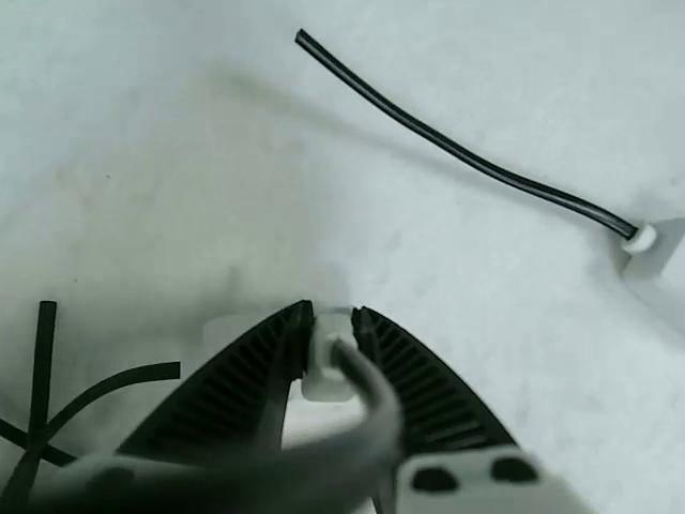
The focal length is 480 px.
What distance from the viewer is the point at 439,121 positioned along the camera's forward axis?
17.6cm

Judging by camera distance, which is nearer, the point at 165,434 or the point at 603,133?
the point at 165,434

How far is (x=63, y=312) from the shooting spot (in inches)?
6.20

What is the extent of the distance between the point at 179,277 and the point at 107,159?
4.6 cm

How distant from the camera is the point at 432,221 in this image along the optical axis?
173 mm

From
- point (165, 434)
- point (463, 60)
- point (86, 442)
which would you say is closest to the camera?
point (165, 434)

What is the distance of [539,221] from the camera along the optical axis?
0.582 feet

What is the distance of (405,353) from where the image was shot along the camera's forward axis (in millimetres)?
111

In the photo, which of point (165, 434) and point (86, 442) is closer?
point (165, 434)

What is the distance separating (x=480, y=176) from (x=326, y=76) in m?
0.07

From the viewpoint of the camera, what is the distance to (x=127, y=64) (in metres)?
0.17

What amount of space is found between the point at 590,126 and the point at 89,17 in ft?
0.60

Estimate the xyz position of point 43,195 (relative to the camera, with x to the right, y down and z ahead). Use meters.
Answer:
(-0.102, -0.020, 0.159)

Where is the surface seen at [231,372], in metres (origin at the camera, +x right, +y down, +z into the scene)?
(-0.026, 0.024, 0.103)

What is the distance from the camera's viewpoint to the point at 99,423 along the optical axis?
156 millimetres

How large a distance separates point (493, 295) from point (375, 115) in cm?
7.8

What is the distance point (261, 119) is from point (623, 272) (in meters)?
0.14

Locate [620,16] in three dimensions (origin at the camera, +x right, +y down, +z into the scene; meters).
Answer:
(0.104, -0.093, 0.187)

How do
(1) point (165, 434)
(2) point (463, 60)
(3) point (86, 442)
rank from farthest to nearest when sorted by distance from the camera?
(2) point (463, 60), (3) point (86, 442), (1) point (165, 434)

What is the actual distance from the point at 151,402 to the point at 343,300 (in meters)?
0.07

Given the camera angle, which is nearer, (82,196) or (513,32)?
(82,196)

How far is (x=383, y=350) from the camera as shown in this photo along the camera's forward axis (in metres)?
0.12

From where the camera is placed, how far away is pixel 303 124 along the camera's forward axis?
0.560 ft
